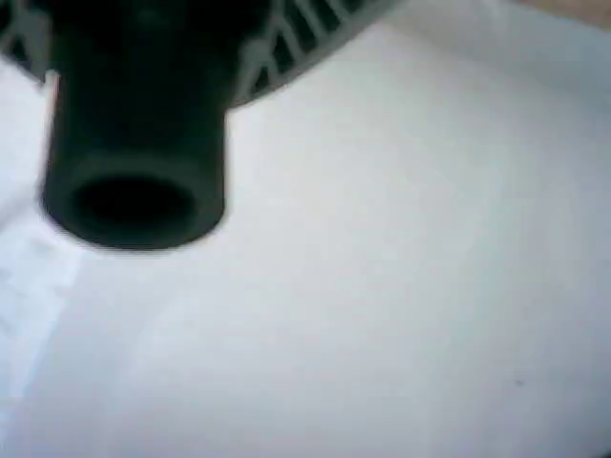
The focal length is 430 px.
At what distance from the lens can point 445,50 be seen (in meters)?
0.17

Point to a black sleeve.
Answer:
(134, 180)
